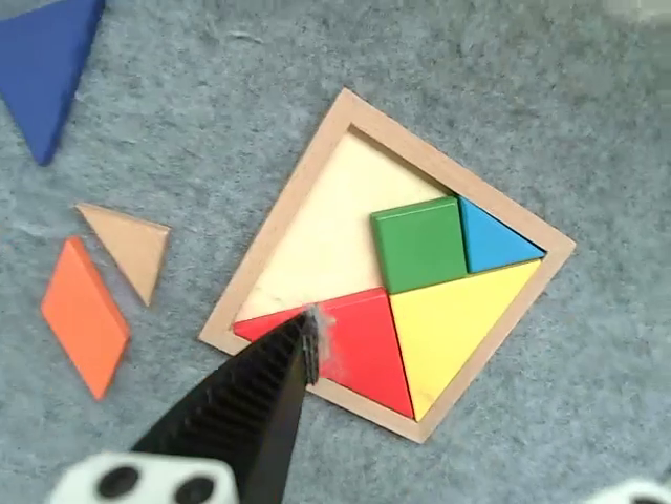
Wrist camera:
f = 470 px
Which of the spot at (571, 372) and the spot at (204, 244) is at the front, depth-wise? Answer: The spot at (204, 244)
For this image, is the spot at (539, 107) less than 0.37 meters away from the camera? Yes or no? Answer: Yes
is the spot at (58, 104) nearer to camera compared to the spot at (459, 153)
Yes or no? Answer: Yes
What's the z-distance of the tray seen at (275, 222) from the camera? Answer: 0.196 meters
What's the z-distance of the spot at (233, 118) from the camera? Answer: 0.185 meters
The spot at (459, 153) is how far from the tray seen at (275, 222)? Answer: 0.082 meters
